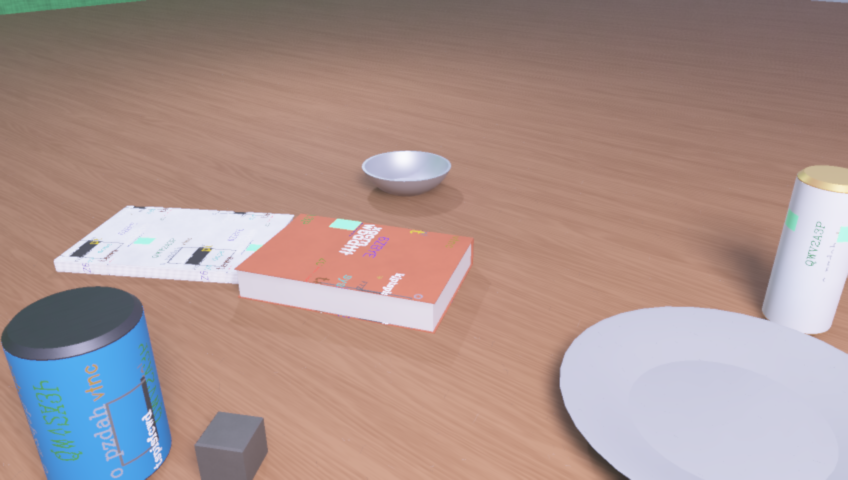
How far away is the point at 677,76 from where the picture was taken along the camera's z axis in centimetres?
143.6

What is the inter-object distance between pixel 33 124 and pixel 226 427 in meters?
0.93

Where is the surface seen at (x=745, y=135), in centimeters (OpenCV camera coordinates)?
(50.9, -16.6, 105.6)

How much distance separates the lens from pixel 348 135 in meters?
1.06

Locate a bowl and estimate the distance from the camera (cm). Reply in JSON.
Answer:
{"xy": [406, 170], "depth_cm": 88.3}

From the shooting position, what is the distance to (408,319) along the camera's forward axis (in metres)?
0.56

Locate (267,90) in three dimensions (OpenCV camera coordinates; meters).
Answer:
(-0.311, -0.297, 1.326)

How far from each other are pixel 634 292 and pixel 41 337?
479 millimetres

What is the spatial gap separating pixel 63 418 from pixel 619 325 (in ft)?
1.29

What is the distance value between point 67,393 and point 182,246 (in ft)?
1.08

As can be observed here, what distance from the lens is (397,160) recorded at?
884mm

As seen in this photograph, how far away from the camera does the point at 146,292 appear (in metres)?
0.62

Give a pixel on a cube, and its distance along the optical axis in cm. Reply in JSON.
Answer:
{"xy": [231, 447], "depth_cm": 39.7}

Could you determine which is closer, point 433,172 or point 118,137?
point 433,172

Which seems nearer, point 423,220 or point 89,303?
point 89,303

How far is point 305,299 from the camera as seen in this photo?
59.0cm

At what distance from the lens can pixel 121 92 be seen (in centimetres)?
131.2

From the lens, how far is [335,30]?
6.564ft

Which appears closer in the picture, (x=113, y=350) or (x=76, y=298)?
(x=113, y=350)
